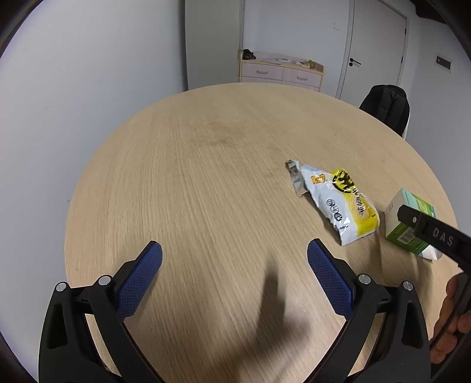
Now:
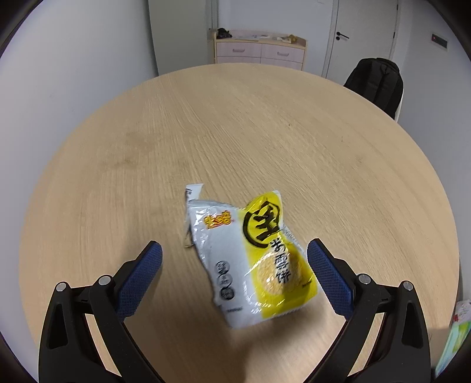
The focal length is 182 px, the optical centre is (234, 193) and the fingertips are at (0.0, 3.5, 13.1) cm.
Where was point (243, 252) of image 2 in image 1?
[339, 195]
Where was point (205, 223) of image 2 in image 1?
[311, 180]
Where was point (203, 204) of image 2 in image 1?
[308, 169]
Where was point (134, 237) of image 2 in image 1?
[254, 191]
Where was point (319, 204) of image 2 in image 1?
[366, 181]
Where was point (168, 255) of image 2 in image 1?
[288, 203]
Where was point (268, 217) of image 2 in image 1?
[345, 178]
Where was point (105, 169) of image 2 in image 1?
[199, 145]
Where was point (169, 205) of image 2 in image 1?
[276, 172]
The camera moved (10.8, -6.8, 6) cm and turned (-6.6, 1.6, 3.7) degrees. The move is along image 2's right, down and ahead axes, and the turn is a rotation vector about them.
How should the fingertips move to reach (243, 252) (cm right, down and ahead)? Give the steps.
In image 1: (339, 195)
Lens distortion: too large to triangulate
Depth by eye ≈ 12.3 cm
Right of the camera ≈ 0.6 cm
Down from the camera ≈ 4.2 cm
From the fingertips = (right, down, depth) − fingertips = (0.6, 4.2, 12.3) − (0.0, 3.5, 13.1) = (0.6, 0.7, -0.8) cm
Between the fingers? yes
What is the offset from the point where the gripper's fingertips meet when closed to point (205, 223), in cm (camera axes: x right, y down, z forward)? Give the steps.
In image 1: (311, 180)
Lens distortion: too large to triangulate
Depth by eye ≈ 13.8 cm
Right of the camera = (x − centre x) × depth / focal length = (205 − 234) × 13.8 / 182 = -2.2 cm
Down from the camera = (y − centre y) × depth / focal length = (223 − 193) × 13.8 / 182 = 2.3 cm
From the fingertips = (right, down, depth) − fingertips = (-2.2, 2.3, 13.8) − (0.0, 3.5, 13.1) = (-2.2, -1.2, 0.7) cm
Between the fingers? maybe
